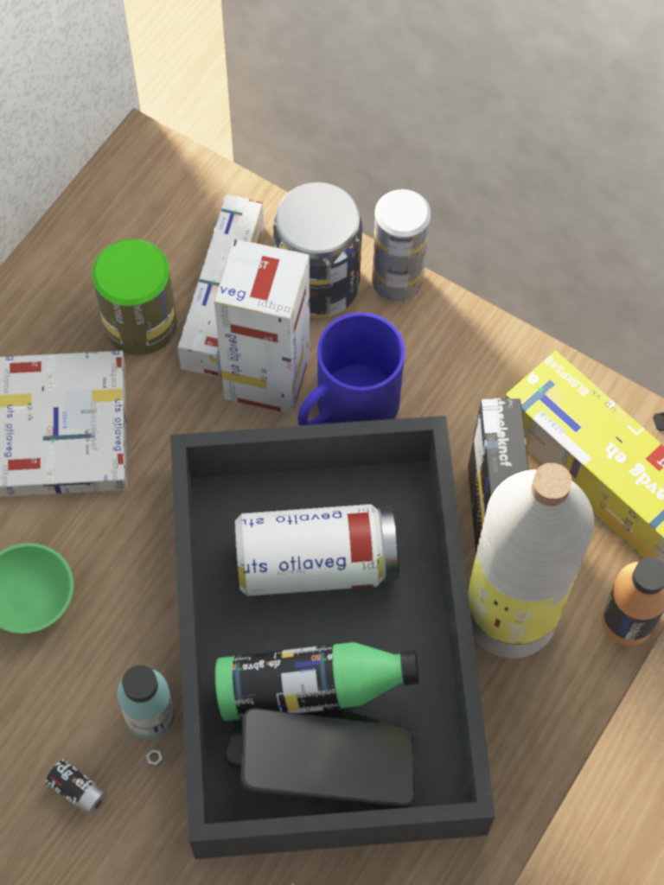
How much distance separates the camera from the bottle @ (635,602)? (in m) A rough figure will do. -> About 1.5 m from the camera.
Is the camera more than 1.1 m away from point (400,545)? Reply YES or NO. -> YES
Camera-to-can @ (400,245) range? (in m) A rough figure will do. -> About 1.6 m from the camera.
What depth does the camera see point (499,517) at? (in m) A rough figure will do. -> Somewhere near 1.4 m.
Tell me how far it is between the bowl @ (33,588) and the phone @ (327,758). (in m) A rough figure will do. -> ~0.3 m
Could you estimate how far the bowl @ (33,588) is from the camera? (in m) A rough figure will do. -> About 1.6 m.
